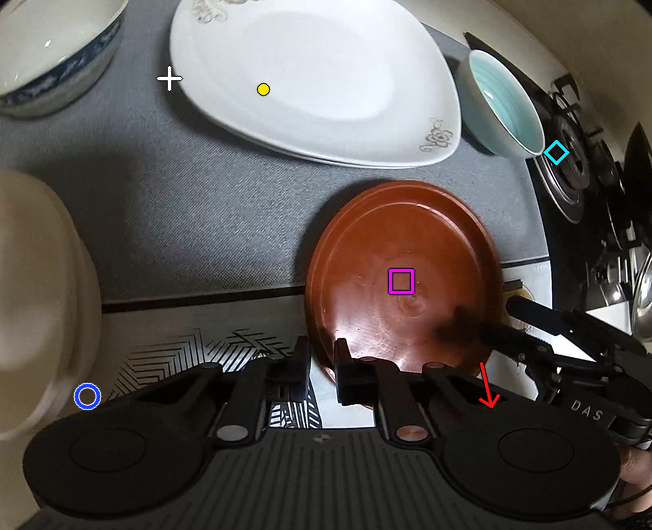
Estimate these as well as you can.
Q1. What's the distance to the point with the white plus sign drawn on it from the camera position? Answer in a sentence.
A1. The image puts the point with the white plus sign drawn on it at a depth of 5.4 inches.

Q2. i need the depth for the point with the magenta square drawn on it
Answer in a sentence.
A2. Along the camera's viewing axis, the point with the magenta square drawn on it is 7.2 inches out.

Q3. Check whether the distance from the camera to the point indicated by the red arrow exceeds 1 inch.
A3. yes

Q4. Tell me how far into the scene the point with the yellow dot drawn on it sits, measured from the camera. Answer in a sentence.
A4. As far as I can tell, the point with the yellow dot drawn on it is 6.2 inches from the camera.

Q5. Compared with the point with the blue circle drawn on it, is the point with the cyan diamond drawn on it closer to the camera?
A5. no

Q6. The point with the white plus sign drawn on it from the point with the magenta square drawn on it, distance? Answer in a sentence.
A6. The distance separating the point with the white plus sign drawn on it and the point with the magenta square drawn on it is roughly 7.4 inches.

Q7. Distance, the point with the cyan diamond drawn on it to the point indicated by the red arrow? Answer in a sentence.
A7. The distance separating the point with the cyan diamond drawn on it and the point indicated by the red arrow is roughly 16.7 inches.

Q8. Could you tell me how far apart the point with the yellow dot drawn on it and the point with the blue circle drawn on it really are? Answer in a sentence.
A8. The segment joining the point with the yellow dot drawn on it and the point with the blue circle drawn on it has a length of 7.8 inches.

